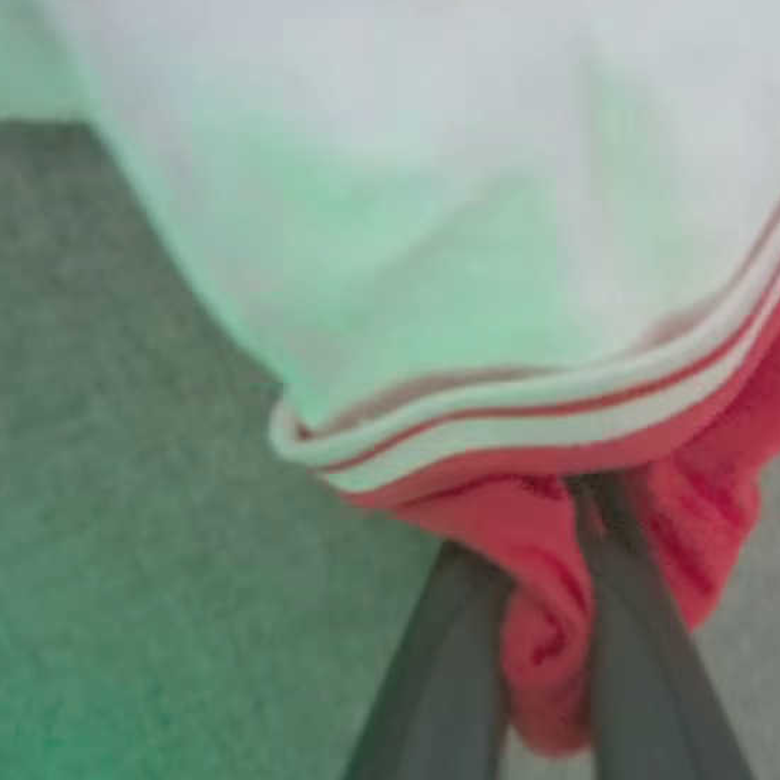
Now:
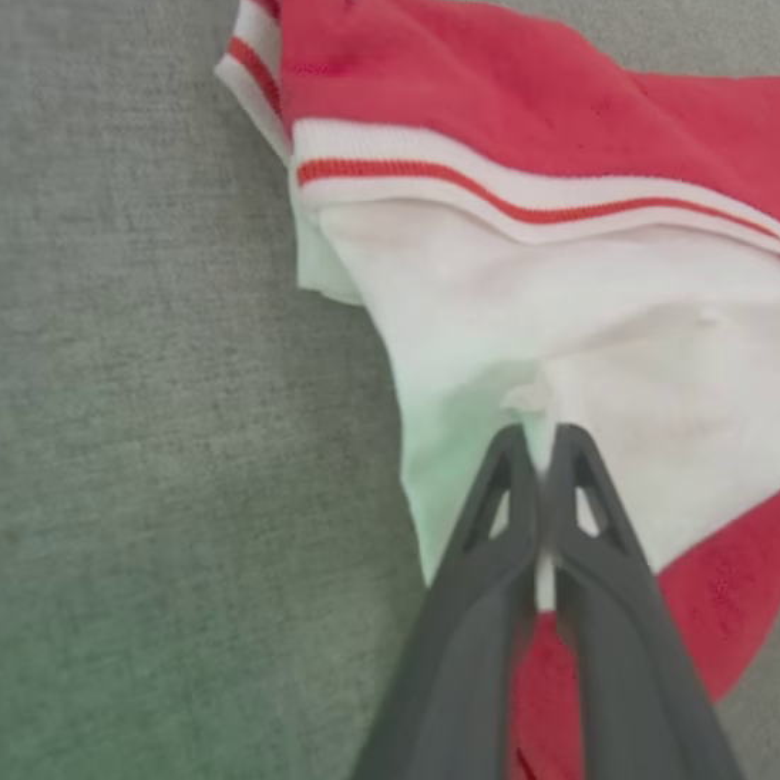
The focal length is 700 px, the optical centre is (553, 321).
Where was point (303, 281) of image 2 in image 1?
moved
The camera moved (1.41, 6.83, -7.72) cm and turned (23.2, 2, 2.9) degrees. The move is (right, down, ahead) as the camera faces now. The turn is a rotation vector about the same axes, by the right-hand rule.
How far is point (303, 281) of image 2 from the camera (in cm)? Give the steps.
Same point in image 1: it moved, so can't triangulate
Depth ≈ 14.3 cm
